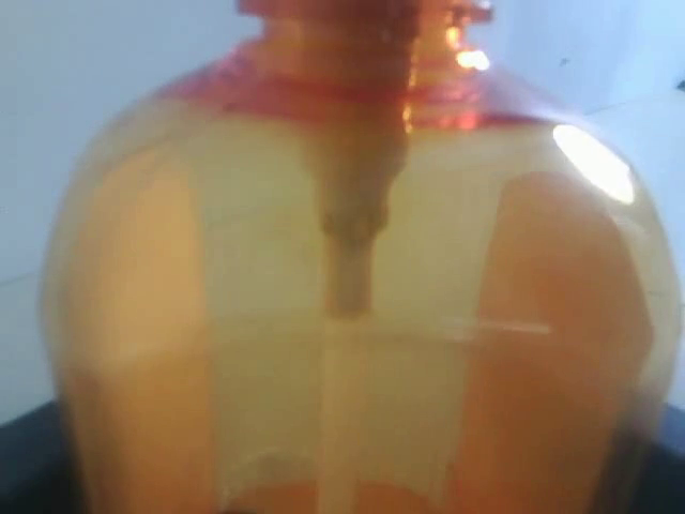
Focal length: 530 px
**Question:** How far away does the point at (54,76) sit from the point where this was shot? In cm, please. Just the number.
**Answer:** 42

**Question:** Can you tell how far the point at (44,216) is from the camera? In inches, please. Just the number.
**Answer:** 18

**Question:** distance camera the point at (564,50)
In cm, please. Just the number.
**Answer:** 90

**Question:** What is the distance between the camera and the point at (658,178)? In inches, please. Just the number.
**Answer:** 31

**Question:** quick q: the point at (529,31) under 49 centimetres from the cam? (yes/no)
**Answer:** no

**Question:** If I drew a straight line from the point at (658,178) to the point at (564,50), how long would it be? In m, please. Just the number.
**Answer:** 0.27

